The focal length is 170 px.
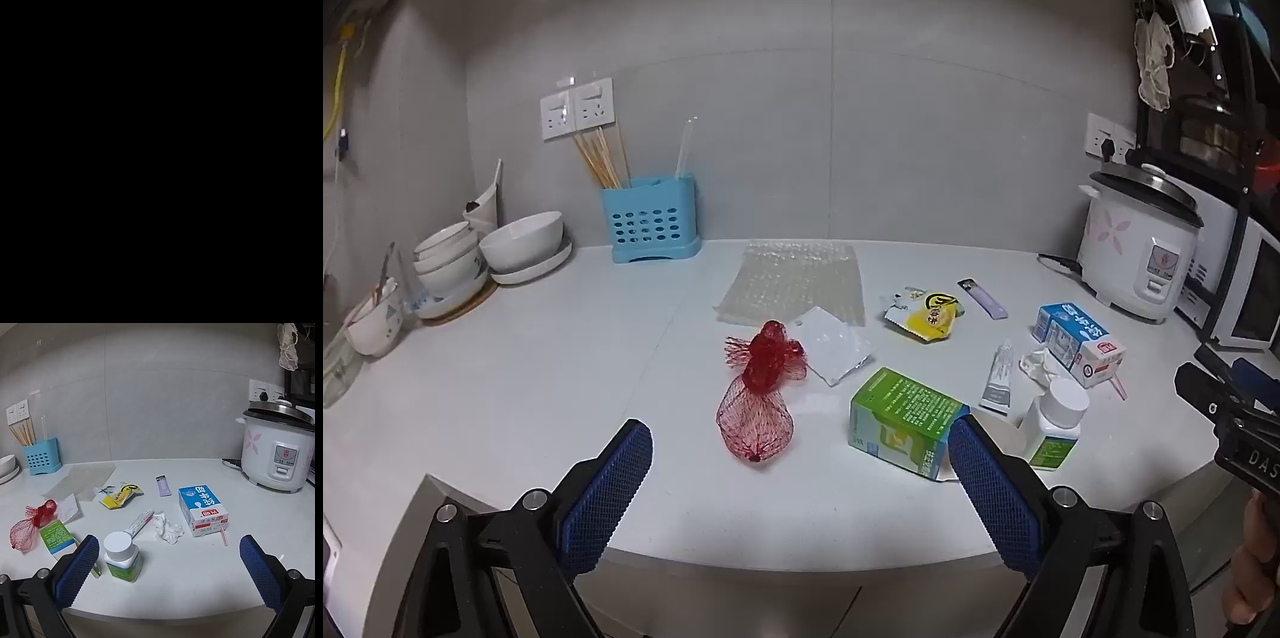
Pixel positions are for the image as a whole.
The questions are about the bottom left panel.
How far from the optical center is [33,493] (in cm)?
46.6

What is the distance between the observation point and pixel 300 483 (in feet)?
1.20

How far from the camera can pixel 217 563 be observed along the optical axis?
23.4 centimetres

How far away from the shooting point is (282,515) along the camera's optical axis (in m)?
0.32

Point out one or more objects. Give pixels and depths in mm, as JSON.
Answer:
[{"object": "white bench", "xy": [195, 587], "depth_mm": 201}, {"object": "pill bottle", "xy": [121, 559], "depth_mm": 195}]

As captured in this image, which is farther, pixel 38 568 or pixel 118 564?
pixel 38 568

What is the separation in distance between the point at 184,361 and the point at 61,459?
2.012 feet

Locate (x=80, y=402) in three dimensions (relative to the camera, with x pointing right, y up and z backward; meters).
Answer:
(-0.293, 0.295, -0.558)

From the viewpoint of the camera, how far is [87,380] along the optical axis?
0.52 m

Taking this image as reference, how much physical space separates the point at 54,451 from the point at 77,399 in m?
0.22

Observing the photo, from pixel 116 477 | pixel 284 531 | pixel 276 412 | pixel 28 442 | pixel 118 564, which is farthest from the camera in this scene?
pixel 28 442

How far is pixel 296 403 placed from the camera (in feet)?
1.48

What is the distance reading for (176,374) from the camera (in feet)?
1.67

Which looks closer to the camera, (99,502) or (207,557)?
(207,557)

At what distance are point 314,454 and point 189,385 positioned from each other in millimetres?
490

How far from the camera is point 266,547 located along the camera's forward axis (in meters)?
0.25

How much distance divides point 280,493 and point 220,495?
0.19 m

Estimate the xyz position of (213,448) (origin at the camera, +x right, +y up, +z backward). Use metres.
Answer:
(0.210, 0.121, -0.620)
